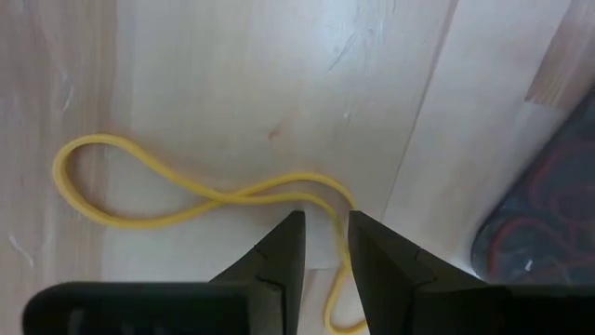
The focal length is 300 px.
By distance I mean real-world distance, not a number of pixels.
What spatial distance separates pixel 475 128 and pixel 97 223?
0.141 m

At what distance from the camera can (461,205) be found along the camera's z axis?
0.134 metres

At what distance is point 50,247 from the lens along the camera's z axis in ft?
0.311

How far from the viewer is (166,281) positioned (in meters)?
0.110

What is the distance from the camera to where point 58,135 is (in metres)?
0.083

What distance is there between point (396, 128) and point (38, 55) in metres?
0.107

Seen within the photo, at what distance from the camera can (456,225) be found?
138 millimetres

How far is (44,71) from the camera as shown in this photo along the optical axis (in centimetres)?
7.6

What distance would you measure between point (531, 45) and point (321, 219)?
10.1 centimetres

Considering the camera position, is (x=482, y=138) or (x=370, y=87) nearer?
(x=370, y=87)

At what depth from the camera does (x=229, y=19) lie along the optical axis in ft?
0.270

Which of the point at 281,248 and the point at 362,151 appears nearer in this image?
the point at 281,248

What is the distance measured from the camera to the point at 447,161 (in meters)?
0.123

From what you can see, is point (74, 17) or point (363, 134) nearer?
point (74, 17)

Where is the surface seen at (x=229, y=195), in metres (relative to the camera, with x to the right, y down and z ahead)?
(-0.023, 0.009, 0.101)

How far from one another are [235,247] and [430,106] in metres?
0.089

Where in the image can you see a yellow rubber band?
(186, 209)

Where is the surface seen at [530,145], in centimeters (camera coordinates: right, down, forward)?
(9.4, -1.0, 12.2)
